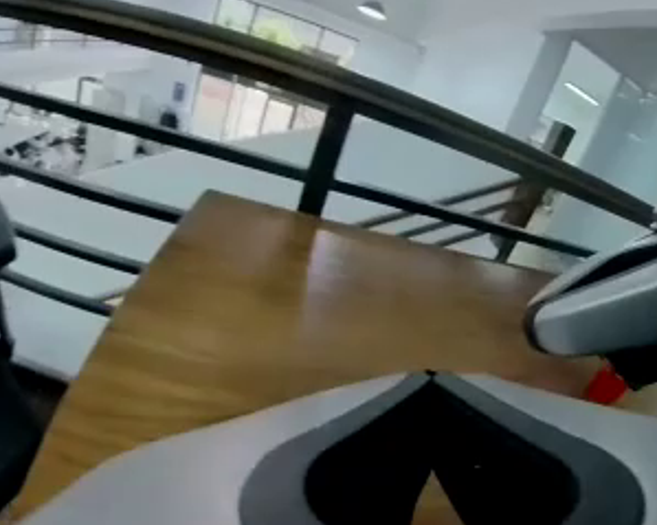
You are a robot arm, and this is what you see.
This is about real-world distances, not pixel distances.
1. distance from point <280, 363> to point <598, 295>? Tell me briefly.
~30.7 centimetres
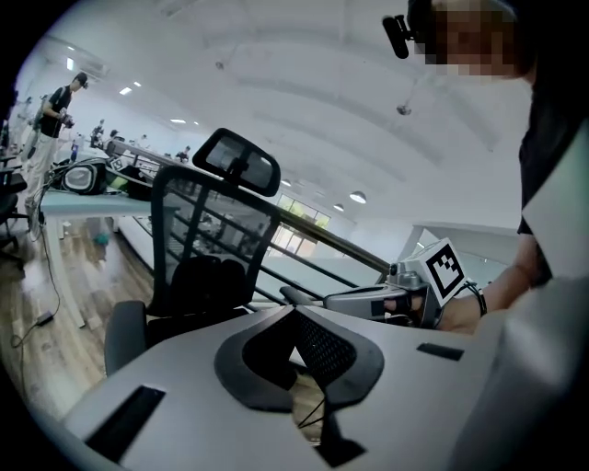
2. distance from point <254, 190> to point <373, 176>? Tell me briefly.
~461.4 centimetres
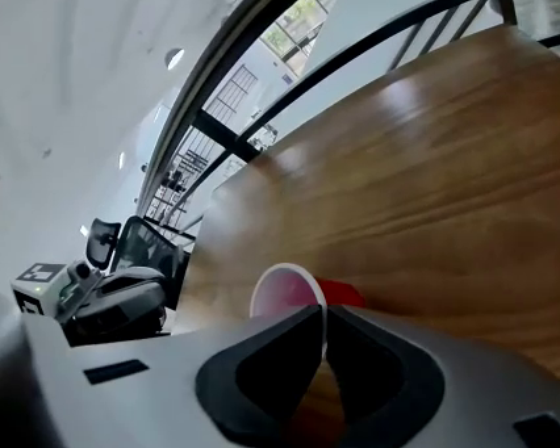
3. distance from point <497, 143> to point <489, 126>? Tell me briefly.
~2.7 centimetres
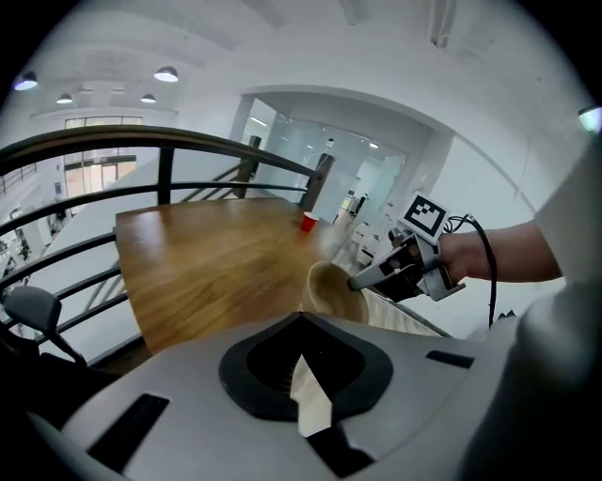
4. distance from point <321, 251> to point <258, 224>? Tell me briefly.
~28.3 centimetres
